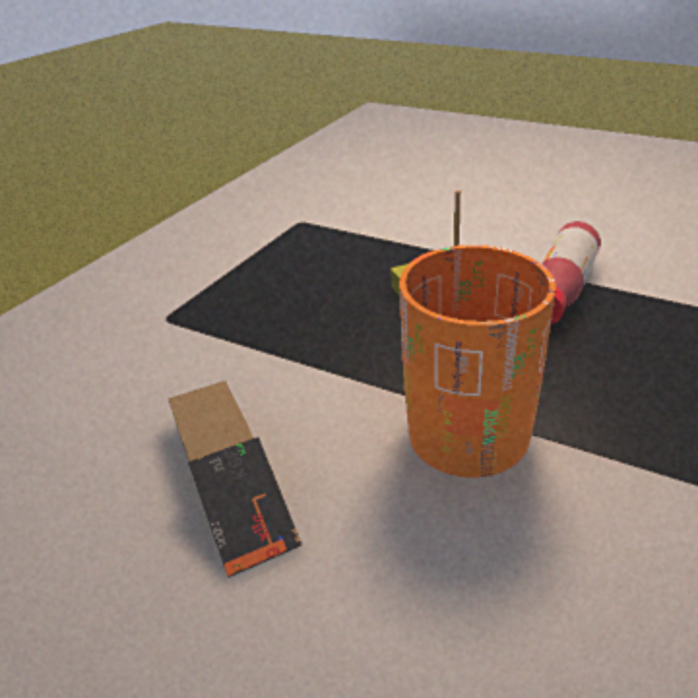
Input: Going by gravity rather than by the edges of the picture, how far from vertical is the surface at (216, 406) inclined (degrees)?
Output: 90°.
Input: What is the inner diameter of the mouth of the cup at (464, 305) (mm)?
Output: 83 millimetres.
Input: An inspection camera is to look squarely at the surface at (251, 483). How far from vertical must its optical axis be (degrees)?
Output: 24°.
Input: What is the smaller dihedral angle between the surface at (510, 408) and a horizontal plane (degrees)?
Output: 88°.
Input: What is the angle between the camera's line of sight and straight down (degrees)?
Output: 54°.
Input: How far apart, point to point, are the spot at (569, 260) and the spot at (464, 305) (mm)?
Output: 161 millimetres.
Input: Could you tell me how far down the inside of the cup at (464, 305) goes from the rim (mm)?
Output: 118 millimetres.
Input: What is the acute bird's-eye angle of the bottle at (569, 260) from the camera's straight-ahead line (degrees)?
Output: 32°.
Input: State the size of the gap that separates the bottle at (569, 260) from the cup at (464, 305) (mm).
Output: 95 millimetres.
